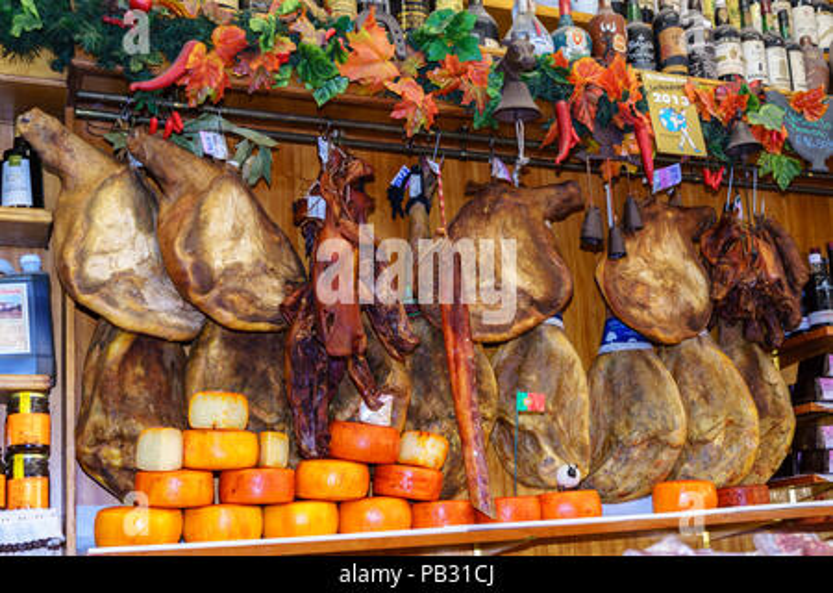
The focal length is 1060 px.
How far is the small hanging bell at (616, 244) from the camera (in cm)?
371.4
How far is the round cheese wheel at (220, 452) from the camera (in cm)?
288.1
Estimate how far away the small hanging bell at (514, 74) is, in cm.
332.0
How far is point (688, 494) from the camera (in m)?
3.373
